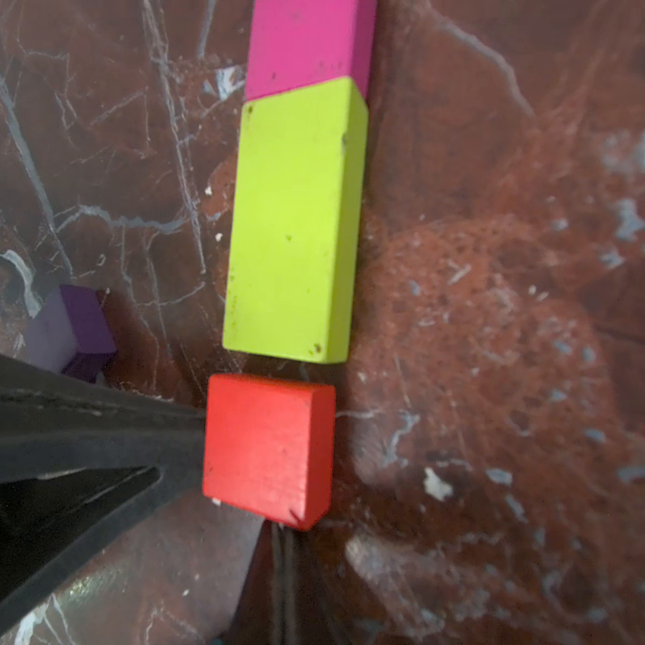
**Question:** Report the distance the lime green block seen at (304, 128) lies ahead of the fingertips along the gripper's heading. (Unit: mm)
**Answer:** 32 mm from the fingertips.

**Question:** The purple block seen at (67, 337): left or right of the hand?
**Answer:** Left, that's it.

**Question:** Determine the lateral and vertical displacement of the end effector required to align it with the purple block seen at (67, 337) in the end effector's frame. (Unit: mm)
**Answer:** In the gripper frame, pointing the fingers straight at the purple block seen at (67, 337) calls for a shift of 76 mm left and 27 mm up.

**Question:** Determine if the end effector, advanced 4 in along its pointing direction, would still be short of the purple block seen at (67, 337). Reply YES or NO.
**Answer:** NO

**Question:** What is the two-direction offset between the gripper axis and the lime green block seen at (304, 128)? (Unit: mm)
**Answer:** Move the gripper 5 mm right and 88 mm up.

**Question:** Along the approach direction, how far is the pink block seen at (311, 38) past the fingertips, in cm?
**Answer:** Approx. 4.0 cm.

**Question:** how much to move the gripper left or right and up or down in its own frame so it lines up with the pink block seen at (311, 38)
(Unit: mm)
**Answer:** Aligning the claw with the pink block seen at (311, 38) in the end effector's frame takes 6 mm right and 106 mm up.

